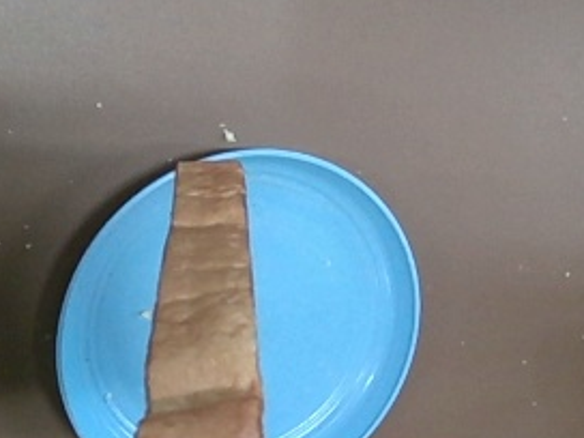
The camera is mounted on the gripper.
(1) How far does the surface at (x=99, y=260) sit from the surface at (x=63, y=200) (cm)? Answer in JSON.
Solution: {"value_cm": 3.4}
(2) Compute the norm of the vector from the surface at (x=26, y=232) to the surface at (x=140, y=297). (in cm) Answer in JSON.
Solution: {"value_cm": 6.4}
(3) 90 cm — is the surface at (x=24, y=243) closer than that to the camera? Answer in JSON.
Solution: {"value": true}
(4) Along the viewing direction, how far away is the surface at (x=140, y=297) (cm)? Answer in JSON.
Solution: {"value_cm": 41.6}
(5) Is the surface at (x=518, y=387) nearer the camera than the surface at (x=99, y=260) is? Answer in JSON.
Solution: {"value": false}
